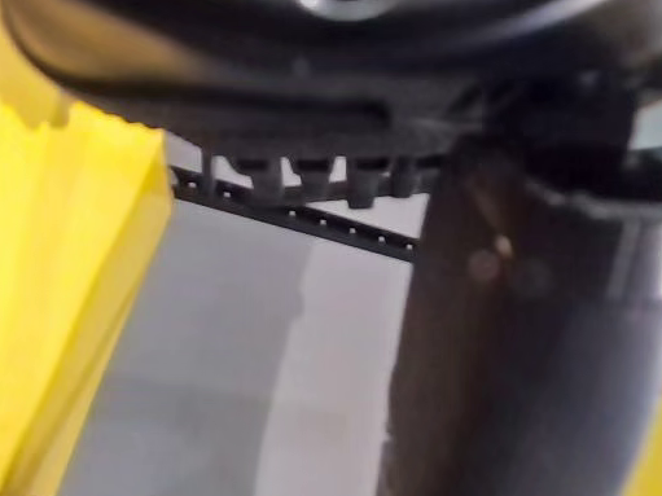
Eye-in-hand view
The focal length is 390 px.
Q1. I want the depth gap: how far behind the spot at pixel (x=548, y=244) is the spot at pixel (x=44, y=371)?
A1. approx. 26.3 cm

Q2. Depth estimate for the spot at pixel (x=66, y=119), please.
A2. approx. 23.1 cm

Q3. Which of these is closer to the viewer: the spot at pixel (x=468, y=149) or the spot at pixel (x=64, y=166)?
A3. the spot at pixel (x=468, y=149)

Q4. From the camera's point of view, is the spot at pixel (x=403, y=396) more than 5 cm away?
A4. yes

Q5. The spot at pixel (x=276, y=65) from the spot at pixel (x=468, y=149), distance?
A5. approx. 2.8 cm

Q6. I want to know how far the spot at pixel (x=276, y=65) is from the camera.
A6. approx. 4.8 cm

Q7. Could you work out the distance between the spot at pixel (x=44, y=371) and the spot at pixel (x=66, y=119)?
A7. approx. 20.3 cm

